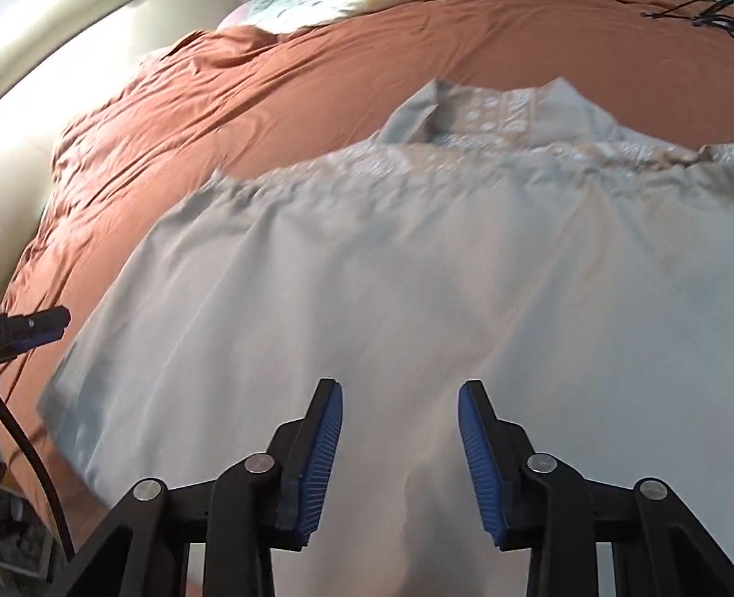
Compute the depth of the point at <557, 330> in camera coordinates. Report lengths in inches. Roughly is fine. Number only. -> 6
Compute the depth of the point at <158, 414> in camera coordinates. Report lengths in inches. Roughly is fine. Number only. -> 8
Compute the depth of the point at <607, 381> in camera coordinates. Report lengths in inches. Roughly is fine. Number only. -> 5
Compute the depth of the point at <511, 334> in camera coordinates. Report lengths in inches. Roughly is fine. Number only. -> 6
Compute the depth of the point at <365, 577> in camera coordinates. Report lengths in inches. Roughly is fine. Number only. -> 5
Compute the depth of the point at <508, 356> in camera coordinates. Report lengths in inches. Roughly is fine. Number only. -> 6
